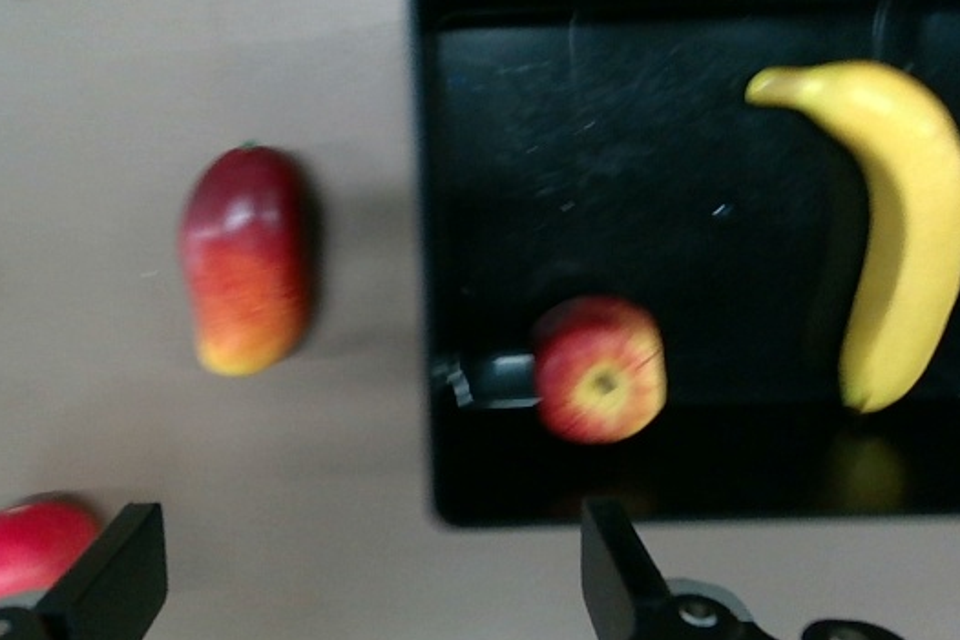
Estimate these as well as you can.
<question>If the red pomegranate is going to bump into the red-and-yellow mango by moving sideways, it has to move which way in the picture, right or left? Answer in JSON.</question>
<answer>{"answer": "right"}</answer>
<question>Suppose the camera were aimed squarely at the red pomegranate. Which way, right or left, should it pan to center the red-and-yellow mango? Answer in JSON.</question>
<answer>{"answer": "right"}</answer>
